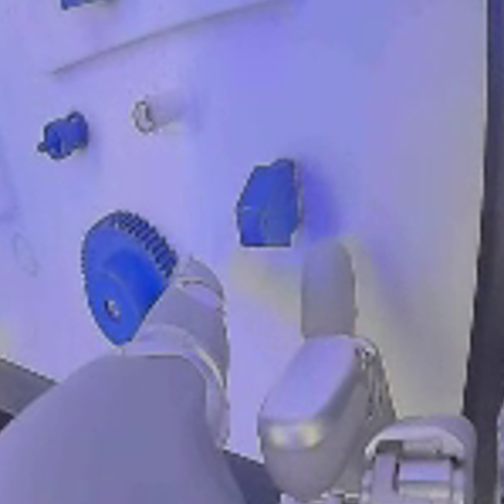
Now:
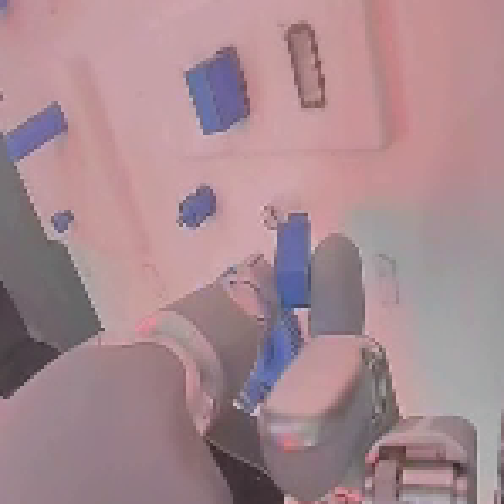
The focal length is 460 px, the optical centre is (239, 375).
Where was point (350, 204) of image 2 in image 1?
[240, 88]
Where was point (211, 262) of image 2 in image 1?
[82, 204]
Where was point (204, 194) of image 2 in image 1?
[74, 121]
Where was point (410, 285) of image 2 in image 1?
[316, 190]
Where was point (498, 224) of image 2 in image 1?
[426, 82]
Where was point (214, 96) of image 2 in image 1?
out of view
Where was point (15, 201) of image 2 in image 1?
out of view
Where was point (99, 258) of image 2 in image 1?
out of view
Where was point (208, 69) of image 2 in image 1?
out of view
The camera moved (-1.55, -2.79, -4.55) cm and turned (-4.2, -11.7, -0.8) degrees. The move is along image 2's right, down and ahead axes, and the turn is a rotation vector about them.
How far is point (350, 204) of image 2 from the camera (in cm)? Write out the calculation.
Match in image 1: (240, 88)
Lens distortion: too large to triangulate
Depth by eye ≈ 17.4 cm
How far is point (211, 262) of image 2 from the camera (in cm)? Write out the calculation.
Match in image 1: (82, 204)
Lens distortion: too large to triangulate
Depth by eye ≈ 26.4 cm
